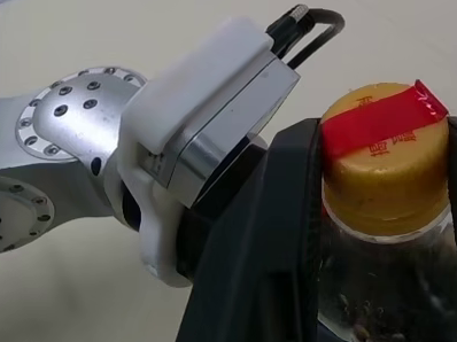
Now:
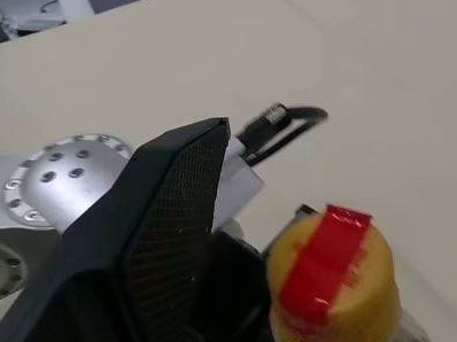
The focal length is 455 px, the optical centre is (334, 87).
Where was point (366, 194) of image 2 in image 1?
hidden
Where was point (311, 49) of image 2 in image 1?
out of view
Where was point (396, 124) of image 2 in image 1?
[399, 61]
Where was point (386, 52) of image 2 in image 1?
out of view
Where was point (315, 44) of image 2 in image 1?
out of view
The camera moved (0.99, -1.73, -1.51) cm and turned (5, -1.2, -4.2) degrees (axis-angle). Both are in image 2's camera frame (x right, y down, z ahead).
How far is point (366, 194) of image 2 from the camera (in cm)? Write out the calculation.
In image 1: hidden, so can't triangulate
Estimated depth ≈ 36.6 cm
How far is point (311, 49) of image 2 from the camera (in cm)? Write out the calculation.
In image 1: out of view, so can't triangulate
Estimated depth ≈ 52.7 cm
